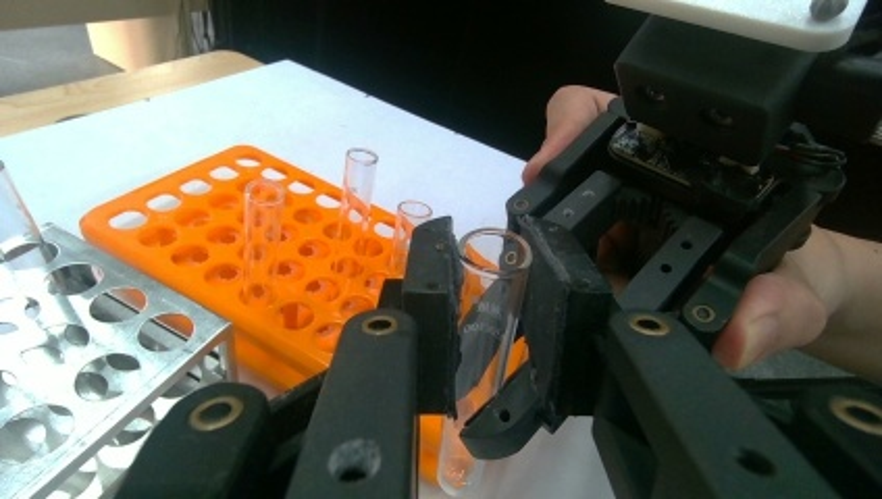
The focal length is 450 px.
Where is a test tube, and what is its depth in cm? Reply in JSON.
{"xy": [265, 192], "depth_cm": 18.4}
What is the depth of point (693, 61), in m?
0.107
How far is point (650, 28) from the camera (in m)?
0.116
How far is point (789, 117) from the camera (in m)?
0.109
